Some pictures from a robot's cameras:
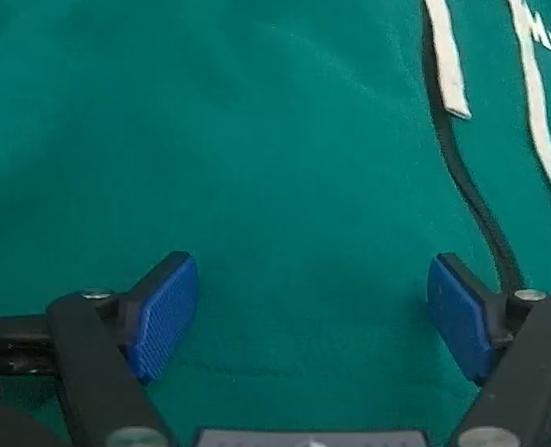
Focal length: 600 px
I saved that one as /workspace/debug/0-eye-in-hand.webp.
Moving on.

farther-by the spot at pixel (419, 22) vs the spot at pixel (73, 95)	10.5 centimeters
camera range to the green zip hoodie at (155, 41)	19.0 centimeters
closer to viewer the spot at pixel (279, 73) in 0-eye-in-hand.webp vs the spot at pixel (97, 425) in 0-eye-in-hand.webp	the spot at pixel (97, 425) in 0-eye-in-hand.webp
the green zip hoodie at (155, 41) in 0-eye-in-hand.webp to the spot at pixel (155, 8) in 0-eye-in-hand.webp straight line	1.6 centimeters
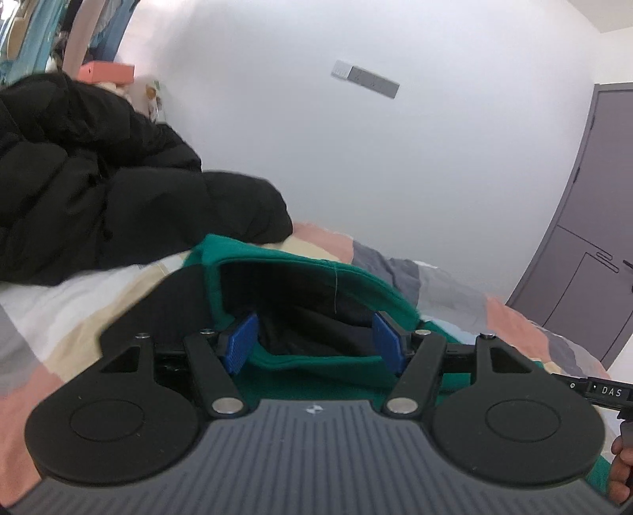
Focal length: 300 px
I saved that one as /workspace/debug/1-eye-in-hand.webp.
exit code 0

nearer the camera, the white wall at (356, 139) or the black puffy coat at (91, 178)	the black puffy coat
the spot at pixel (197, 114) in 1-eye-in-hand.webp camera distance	146.8 centimeters
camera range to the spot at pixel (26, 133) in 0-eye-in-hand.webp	14.8 centimeters
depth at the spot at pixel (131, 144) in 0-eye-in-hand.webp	16.8 centimeters
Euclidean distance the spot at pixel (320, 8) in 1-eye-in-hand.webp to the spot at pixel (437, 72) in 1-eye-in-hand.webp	72.4 centimeters
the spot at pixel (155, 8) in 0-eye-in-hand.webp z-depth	19.6 centimeters
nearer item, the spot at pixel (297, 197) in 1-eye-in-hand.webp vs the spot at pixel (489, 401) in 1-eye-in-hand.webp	the spot at pixel (489, 401) in 1-eye-in-hand.webp
